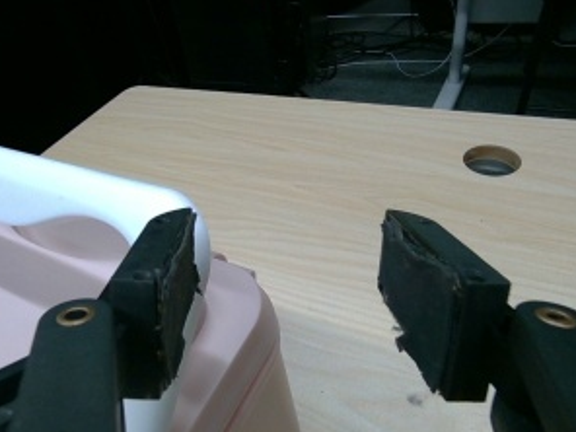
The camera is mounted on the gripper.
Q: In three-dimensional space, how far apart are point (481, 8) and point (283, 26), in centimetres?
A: Estimated: 71.3 cm.
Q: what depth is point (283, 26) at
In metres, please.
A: I'd estimate 1.709 m.
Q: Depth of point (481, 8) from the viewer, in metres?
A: It's about 1.461 m away.
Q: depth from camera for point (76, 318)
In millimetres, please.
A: I'd estimate 62 mm.
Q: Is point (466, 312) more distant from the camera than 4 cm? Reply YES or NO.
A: YES.
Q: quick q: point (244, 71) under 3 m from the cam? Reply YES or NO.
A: YES.
